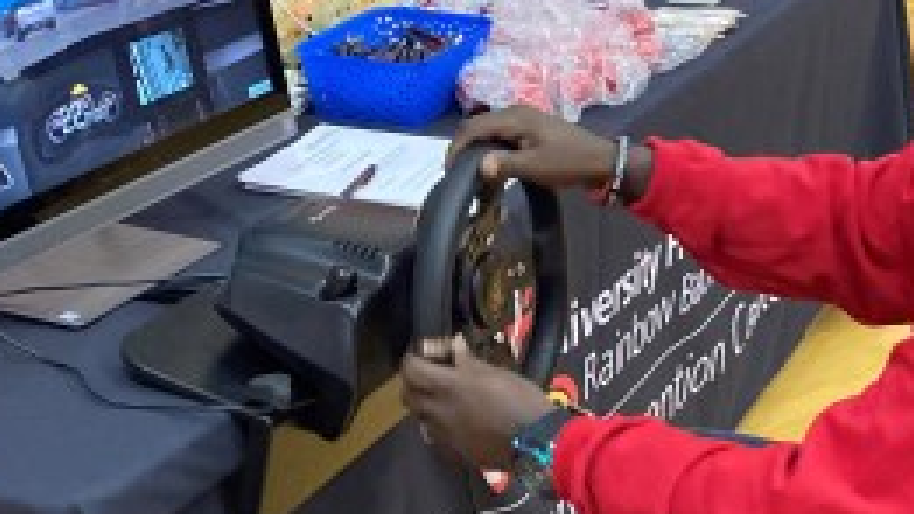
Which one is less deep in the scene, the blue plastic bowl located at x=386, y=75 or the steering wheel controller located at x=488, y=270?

Pretty sure it's the steering wheel controller.

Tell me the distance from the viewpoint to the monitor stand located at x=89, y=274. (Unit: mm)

Somewhere near 2588 mm.

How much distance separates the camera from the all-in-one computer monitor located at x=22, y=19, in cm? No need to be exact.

245 cm, roughly.

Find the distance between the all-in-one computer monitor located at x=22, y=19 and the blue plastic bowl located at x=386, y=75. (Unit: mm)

About 626 mm.

